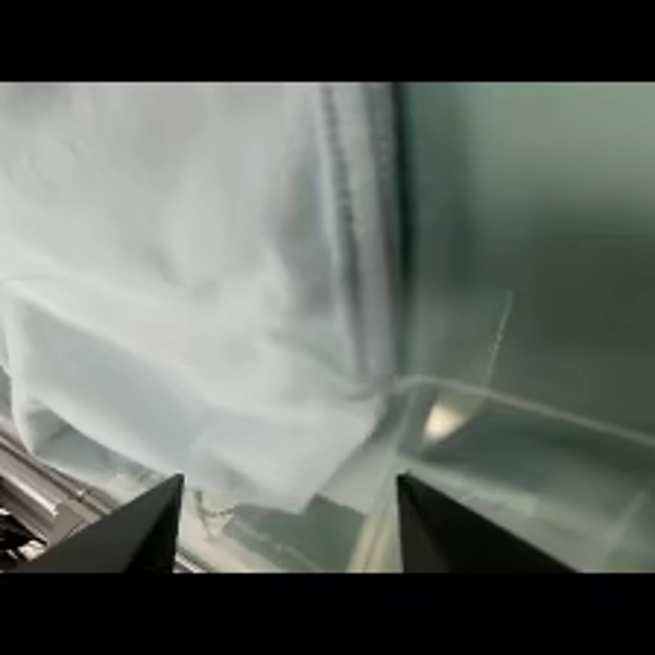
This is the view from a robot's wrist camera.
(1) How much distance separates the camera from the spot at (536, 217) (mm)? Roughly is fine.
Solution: 115mm
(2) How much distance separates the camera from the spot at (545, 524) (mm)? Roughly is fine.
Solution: 172mm
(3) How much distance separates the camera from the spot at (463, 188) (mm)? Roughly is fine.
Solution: 121mm
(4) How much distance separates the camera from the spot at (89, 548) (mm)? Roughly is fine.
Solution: 141mm
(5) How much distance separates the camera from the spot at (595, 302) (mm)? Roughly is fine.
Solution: 119mm
